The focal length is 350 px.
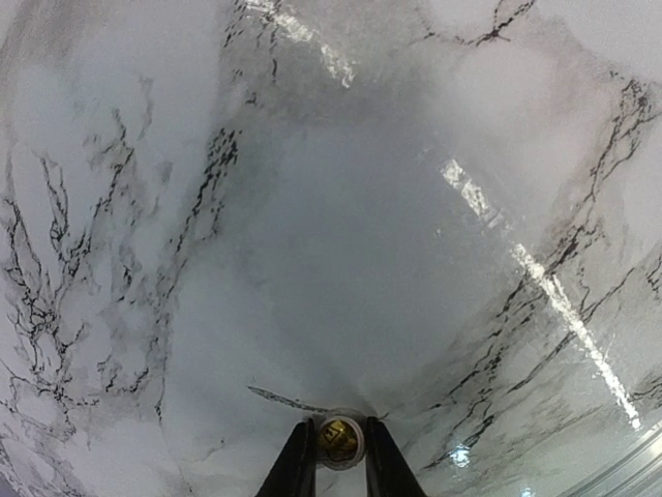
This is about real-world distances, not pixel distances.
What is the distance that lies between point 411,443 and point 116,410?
0.106 m

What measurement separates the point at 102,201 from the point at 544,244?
4.22 inches

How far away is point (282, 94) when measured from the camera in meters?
0.063

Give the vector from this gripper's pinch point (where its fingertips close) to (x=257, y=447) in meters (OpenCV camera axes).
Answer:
(-0.027, 0.010, 0.008)

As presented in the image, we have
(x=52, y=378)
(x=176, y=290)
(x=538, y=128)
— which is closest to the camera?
(x=538, y=128)

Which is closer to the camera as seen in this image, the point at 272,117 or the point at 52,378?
the point at 272,117

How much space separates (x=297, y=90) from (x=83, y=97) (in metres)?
0.056

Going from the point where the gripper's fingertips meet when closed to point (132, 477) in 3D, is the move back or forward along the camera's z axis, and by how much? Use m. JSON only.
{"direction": "forward", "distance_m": 0.031}

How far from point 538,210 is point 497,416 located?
6.1 centimetres

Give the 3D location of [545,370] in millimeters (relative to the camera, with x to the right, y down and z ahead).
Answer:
(57, 31, 81)

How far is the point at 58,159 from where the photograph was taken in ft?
0.235

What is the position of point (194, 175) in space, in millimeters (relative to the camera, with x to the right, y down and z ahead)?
(-31, -17, 71)

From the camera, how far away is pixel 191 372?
91 millimetres

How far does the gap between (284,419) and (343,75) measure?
9.0 cm

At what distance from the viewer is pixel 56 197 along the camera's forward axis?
0.075 metres

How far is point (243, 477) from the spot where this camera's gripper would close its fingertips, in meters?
0.049

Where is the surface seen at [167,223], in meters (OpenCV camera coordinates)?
(-0.040, -0.008, 0.075)

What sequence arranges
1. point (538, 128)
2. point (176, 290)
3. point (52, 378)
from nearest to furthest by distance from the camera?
point (538, 128) < point (176, 290) < point (52, 378)

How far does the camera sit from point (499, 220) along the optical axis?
0.068 m

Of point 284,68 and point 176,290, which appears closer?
point 284,68

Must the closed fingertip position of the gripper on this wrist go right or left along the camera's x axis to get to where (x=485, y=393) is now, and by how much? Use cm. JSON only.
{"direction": "right", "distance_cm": 4.0}

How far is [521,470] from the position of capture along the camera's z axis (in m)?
0.098

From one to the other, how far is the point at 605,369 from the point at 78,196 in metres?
0.158

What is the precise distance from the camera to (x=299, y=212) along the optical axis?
7.2 cm

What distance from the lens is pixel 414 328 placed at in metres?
0.079

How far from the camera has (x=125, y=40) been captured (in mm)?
60
